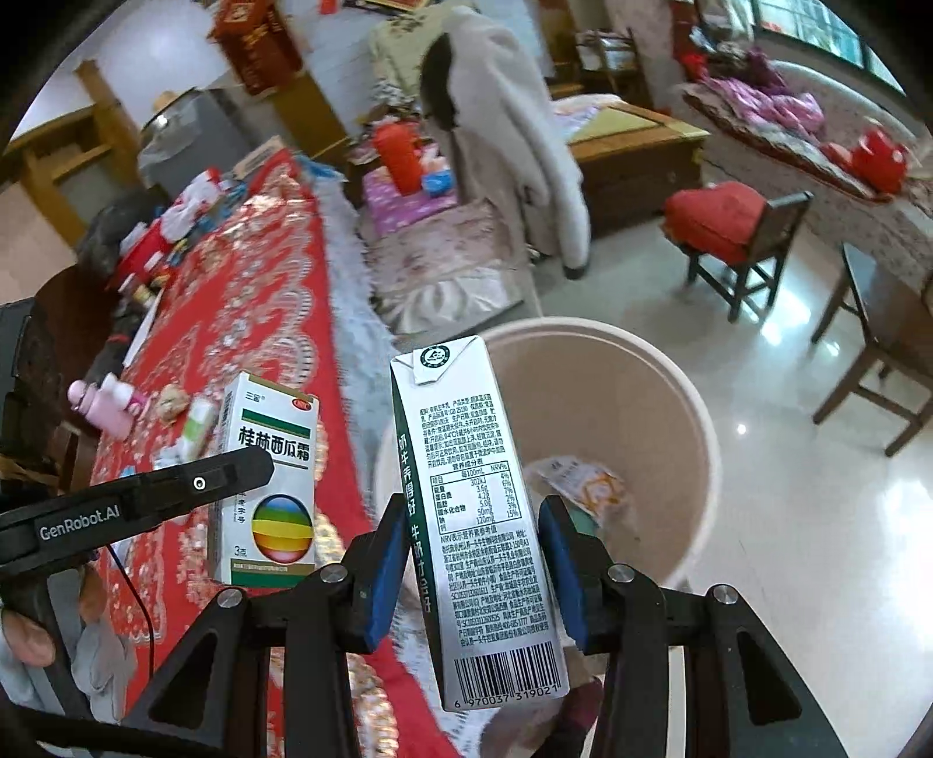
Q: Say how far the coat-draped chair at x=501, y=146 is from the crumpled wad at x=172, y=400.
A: Roughly 61.3 cm.
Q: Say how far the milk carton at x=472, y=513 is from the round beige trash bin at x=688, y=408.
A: Roughly 21.7 cm.
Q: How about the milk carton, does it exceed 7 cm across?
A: No.
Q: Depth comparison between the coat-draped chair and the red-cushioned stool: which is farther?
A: The red-cushioned stool.
